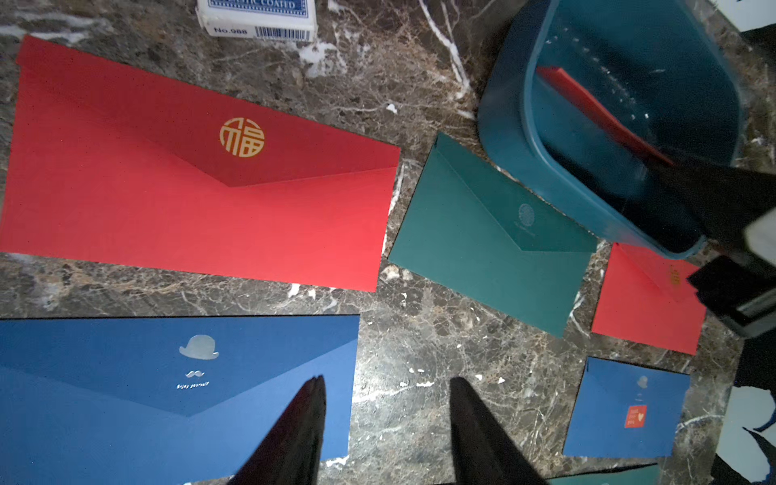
The navy blue paper envelope near <626, 415>, compared to the red envelope near <160, 174>, appears on the right side in the image.
With respect to the red envelope near <160, 174>, the green envelope near <491, 243> is positioned to the right in the frame.
toward the red envelope near <160, 174>, the camera-relative depth direction for the green envelope near <491, 243>: closer
Pushing the red envelope near <160, 174> to the navy blue paper envelope near <626, 415> moves it, in depth from the camera, farther
Looking at the image, the green envelope near <491, 243> is positioned relative to the navy blue paper envelope near <626, 415> in this vertical direction: up.
Toward the red envelope near <160, 174>, the navy blue paper envelope near <626, 415> must move in the image in this vertical direction: up.
